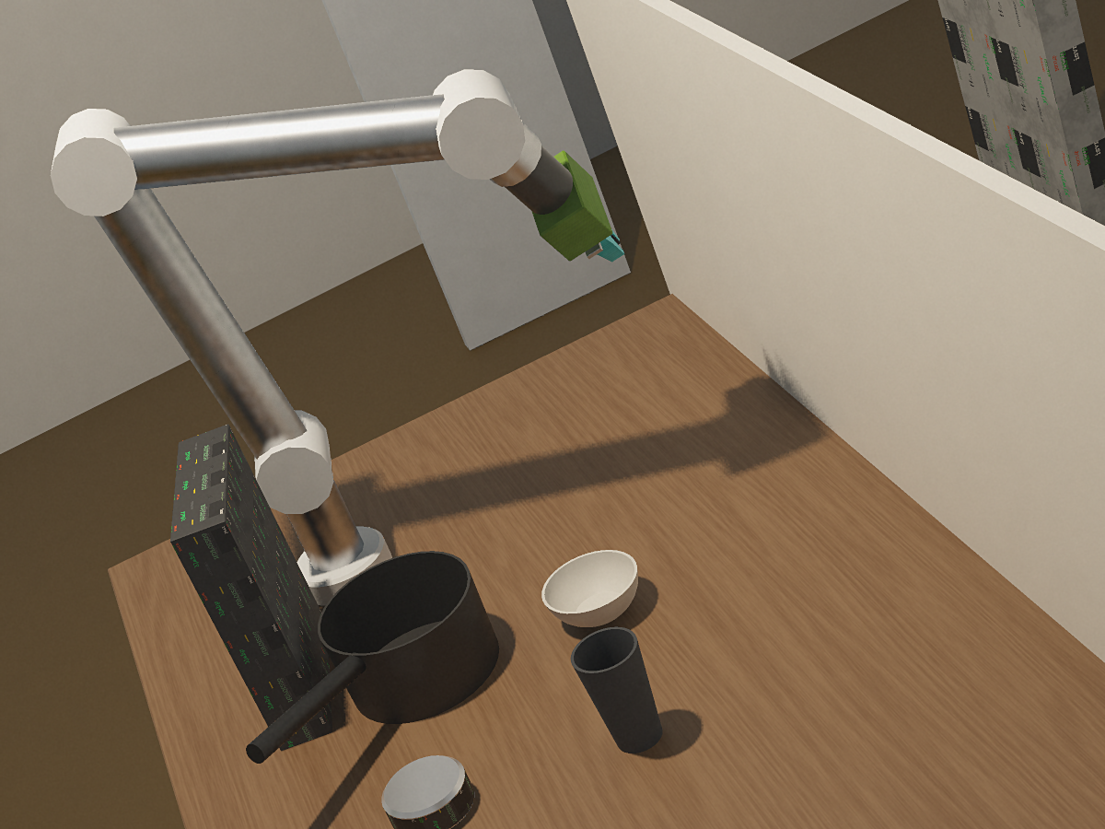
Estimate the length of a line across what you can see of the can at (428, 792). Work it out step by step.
Real size: about 8.8 cm
Opposite edges: (383, 792), (473, 792)
Size in pixels = 473 - 383 = 90 px
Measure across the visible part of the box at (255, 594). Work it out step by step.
Real size: about 30.0 cm
Opposite edges: (179, 442), (304, 693)
Size in pixels = sqrt((304 - 179)^2 + (693 - 442)^2) = 280 px
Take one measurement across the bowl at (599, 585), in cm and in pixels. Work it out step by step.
Real size: about 10.2 cm
Opposite edges: (550, 611), (636, 567)
Size in pixels = sqrt((636 - 550)^2 + (611 - 567)^2) = 97 px
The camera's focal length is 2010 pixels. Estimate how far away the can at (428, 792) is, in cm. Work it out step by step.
Depth = focal length * real size / size in pixels = 2010 * 8.8 / 90 = 196.5 cm
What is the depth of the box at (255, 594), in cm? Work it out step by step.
Depth = focal length * real size / size in pixels = 2010 * 30.0 / 280 = 215.4 cm
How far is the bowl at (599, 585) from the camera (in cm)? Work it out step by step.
Depth = focal length * real size / size in pixels = 2010 * 10.2 / 97 = 211.4 cm
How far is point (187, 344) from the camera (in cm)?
215.6
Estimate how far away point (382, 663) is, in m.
2.025
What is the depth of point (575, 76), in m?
4.760
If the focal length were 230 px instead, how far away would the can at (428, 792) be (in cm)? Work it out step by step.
Depth = focal length * real size / size in pixels = 230 * 8.8 / 90 = 22.5 cm
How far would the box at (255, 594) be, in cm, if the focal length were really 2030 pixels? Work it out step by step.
Depth = focal length * real size / size in pixels = 2030 * 30.0 / 280 = 217.5 cm
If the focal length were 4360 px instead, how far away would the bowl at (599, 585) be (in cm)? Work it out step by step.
Depth = focal length * real size / size in pixels = 4360 * 10.2 / 97 = 458.5 cm
